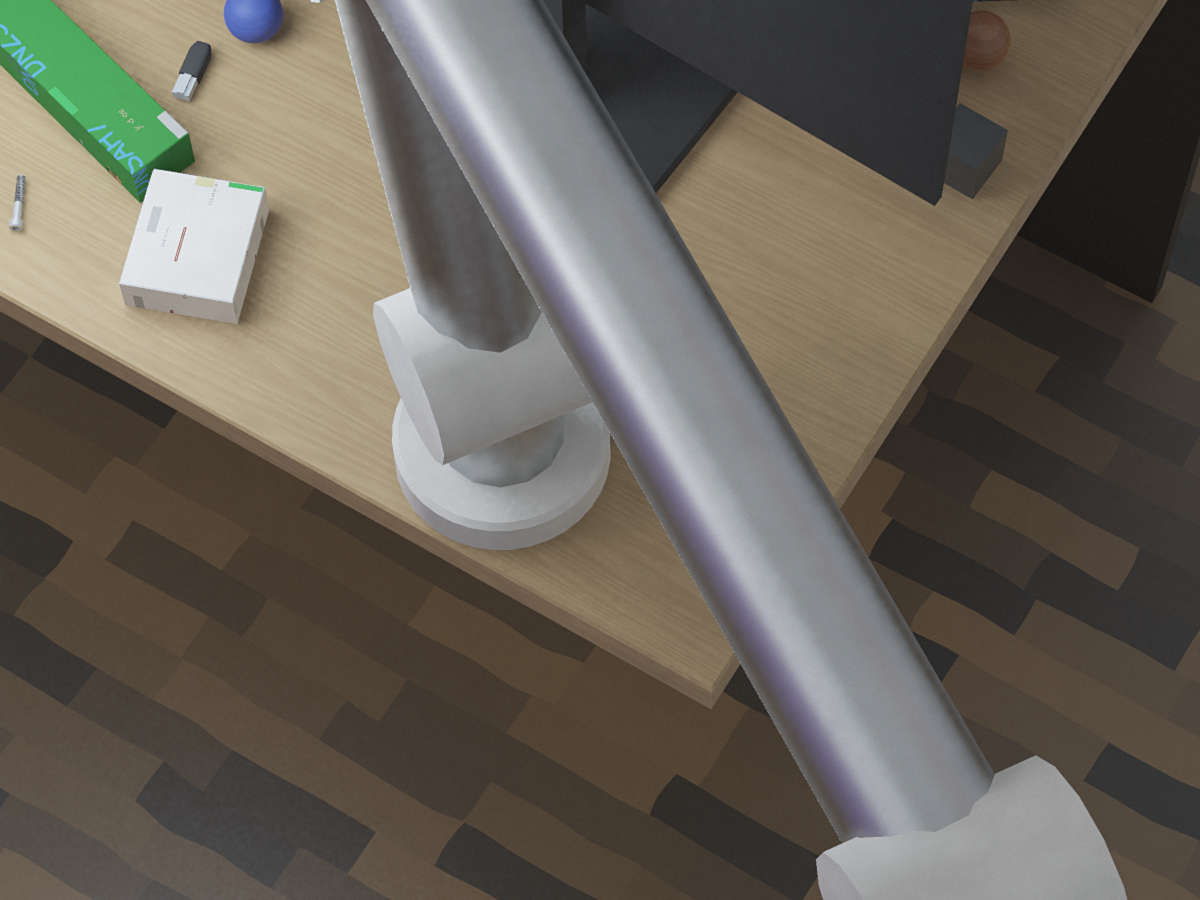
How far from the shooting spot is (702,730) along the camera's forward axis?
274.0 cm

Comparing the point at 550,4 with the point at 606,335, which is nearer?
the point at 606,335

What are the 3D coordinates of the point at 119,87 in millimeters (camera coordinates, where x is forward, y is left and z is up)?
(2180, 314, 237)

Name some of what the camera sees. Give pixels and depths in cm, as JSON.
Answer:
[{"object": "plug", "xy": [192, 70], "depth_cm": 221.4}, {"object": "box", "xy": [194, 246], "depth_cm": 213.4}]

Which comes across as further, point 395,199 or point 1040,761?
point 395,199

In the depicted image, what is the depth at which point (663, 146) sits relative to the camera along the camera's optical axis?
7.176 ft

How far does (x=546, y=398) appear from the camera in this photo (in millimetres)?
1943

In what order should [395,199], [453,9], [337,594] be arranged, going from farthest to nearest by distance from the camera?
[337,594]
[395,199]
[453,9]

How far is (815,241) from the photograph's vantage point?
7.104 feet

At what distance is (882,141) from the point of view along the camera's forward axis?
2.04 meters

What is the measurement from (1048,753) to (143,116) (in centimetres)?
98.5

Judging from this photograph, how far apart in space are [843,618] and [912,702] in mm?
51

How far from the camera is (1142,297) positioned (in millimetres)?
2918

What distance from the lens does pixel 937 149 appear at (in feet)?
6.58

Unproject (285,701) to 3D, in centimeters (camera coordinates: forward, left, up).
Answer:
(275.5, 26.0, -20.8)

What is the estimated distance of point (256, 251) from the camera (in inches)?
85.09

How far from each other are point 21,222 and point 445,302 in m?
0.40

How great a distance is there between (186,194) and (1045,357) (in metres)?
0.99
